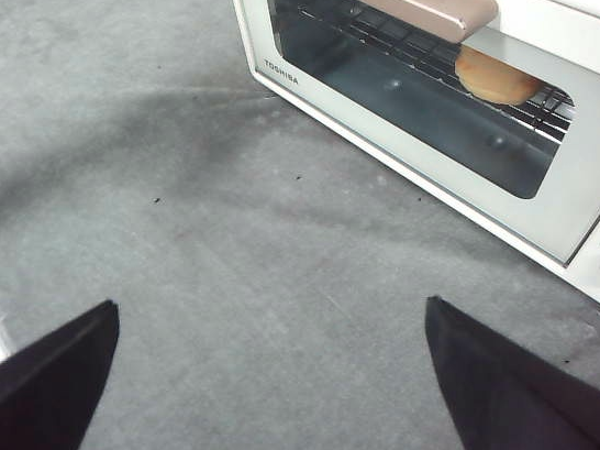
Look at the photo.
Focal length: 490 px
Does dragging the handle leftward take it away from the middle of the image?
no
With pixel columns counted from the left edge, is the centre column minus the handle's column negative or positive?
negative
